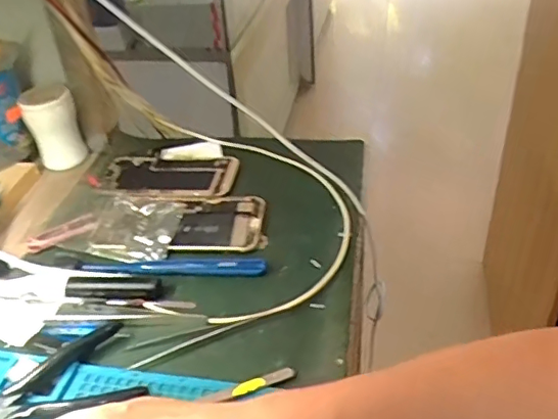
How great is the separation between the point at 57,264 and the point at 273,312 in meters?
0.199

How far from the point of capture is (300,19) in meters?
2.231

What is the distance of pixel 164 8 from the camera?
1.226 m

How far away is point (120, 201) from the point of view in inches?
22.16

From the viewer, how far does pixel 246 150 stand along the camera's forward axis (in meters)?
0.643

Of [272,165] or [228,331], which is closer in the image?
[228,331]

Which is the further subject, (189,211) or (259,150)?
(259,150)

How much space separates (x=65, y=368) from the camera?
1.368ft

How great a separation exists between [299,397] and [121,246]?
268 mm

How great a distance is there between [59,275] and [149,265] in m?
0.075

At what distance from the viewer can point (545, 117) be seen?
1.006 meters

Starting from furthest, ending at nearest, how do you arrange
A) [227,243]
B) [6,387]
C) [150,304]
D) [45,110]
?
[45,110] → [227,243] → [150,304] → [6,387]

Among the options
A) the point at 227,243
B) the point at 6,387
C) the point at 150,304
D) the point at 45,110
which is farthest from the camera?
the point at 45,110

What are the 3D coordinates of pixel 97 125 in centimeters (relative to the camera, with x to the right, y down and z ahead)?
(-20.7, -9.6, 65.6)

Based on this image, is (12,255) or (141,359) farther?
(12,255)

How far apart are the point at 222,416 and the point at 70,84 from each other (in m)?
0.465

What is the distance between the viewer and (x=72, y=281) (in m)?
0.480

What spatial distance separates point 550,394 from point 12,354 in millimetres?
365

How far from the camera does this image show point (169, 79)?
1279 millimetres

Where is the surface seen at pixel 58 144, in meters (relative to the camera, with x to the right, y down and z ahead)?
(-0.248, -0.073, 0.646)

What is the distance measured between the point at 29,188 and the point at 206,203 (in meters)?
0.216

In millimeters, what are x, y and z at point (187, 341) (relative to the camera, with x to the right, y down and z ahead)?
(-69, 99, 431)

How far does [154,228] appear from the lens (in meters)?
0.526
